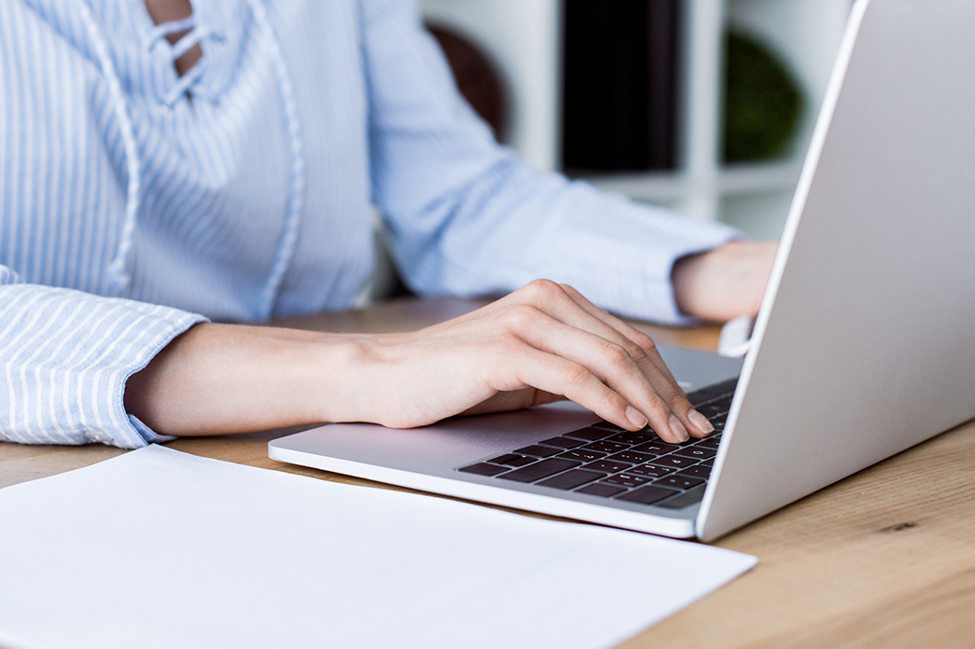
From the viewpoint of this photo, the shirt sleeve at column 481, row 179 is 121.0 centimetres away.
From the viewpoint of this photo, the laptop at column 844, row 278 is 72.3 centimetres away.
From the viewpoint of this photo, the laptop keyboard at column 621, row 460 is 78.9 centimetres away.
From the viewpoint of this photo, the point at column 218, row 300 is 112.3 centimetres away.
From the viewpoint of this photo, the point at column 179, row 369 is 85.2 centimetres away.
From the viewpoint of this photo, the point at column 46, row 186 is 102.0 centimetres away.
